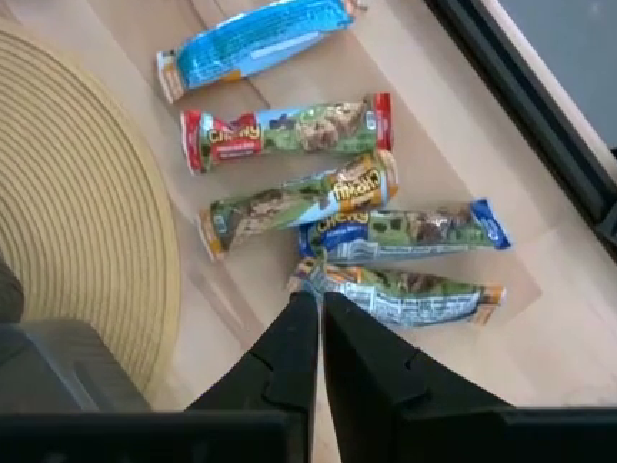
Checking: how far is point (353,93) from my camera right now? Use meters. 0.313 m
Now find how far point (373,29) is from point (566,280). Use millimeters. 212 mm
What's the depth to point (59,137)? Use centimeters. 29.4 cm
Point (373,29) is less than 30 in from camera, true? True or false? true
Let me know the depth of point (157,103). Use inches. 11.9 in
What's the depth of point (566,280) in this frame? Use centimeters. 31.7 cm
